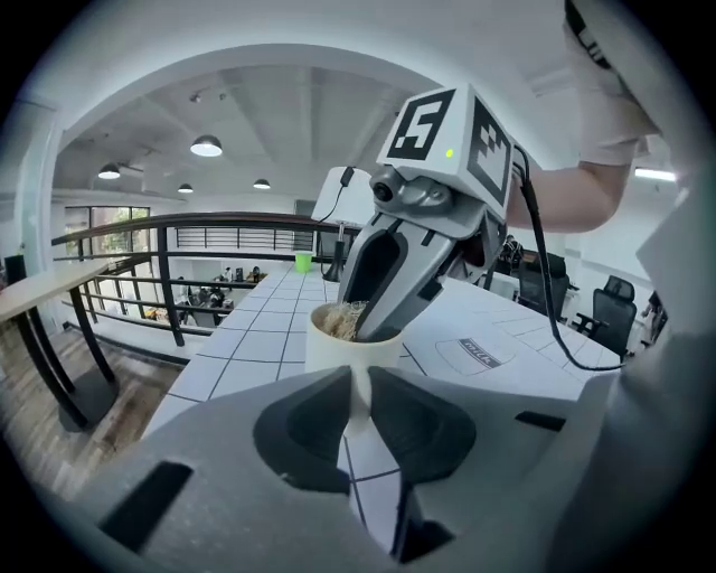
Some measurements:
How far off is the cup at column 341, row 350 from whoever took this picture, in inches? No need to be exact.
About 4 inches
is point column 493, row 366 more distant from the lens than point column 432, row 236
Yes
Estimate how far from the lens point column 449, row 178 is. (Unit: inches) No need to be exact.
About 3 inches
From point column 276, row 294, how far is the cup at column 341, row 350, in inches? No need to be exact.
About 14 inches
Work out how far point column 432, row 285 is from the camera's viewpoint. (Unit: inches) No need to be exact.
About 4 inches
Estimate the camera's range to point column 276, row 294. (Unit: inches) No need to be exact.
About 16 inches
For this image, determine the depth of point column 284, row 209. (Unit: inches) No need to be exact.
About 225 inches
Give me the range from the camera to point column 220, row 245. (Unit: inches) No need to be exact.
About 212 inches
